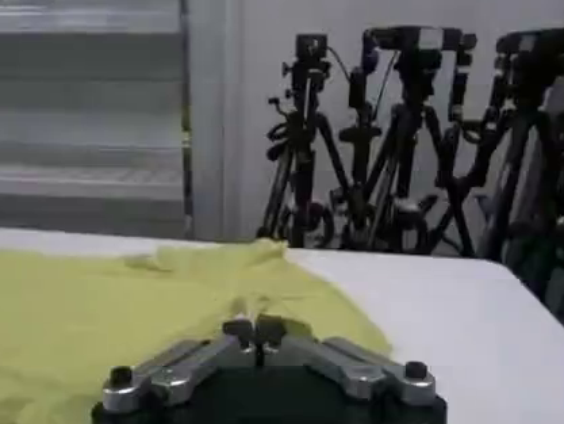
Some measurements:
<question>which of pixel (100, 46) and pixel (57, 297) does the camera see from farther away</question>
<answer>pixel (100, 46)</answer>
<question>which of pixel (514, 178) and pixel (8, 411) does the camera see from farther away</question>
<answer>pixel (514, 178)</answer>
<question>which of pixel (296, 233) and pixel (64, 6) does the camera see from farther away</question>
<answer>pixel (64, 6)</answer>
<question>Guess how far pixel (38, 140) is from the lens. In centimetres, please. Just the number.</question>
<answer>137.7</answer>
